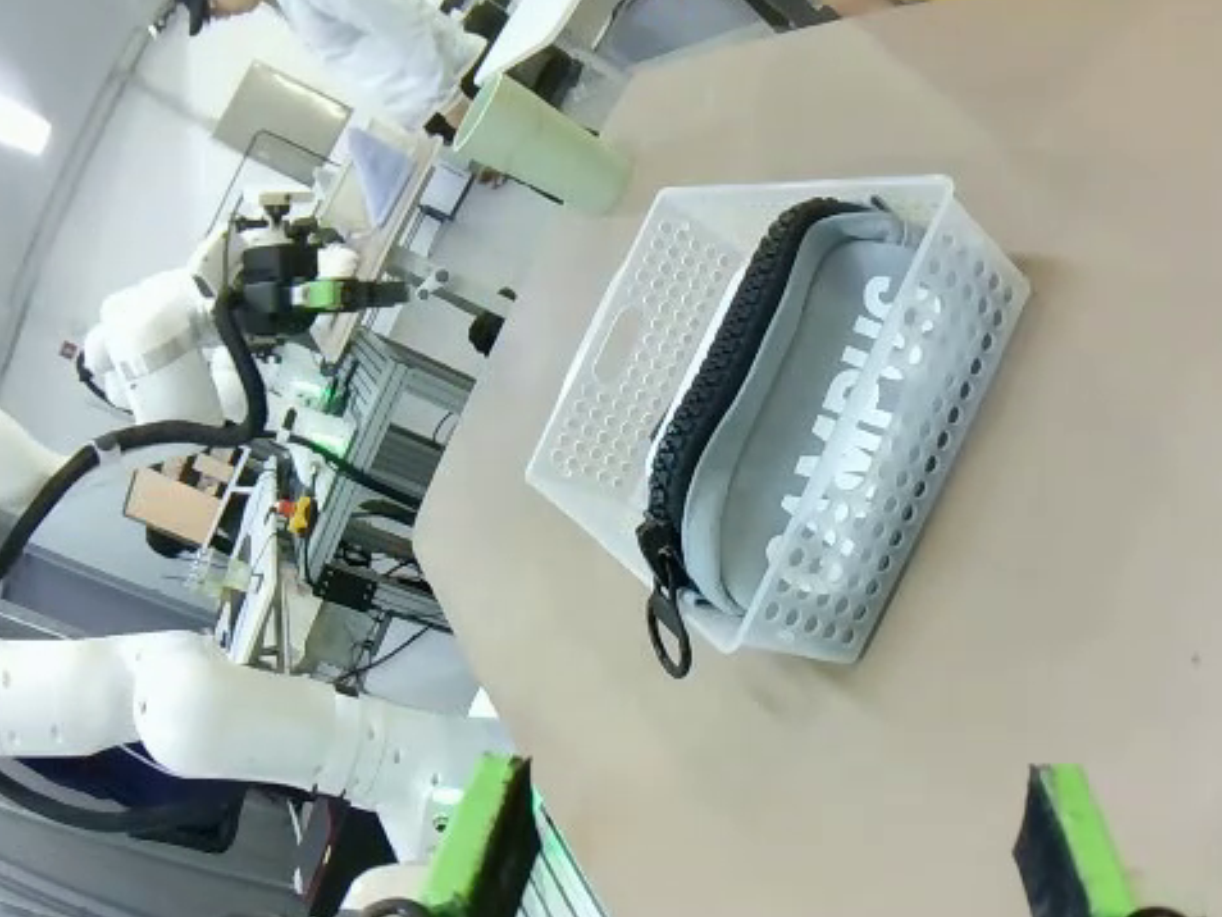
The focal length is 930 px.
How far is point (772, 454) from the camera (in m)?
0.40
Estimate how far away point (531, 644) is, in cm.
67.8
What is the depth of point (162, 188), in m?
3.74
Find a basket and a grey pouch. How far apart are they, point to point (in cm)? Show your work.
Basket: pixel (928, 347), depth ~ 37.4 cm
Grey pouch: pixel (739, 431), depth ~ 39.2 cm
Difference across the image ~ 8.5 cm
Depth difference = 39.2 - 37.4 = 1.8 cm
Distance = sqrt(difference across the image**2 + depth difference**2) = sqrt(8.5**2 + 1.8**2) = 8.7 cm
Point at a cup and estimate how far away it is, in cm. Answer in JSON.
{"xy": [511, 131], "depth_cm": 79.6}
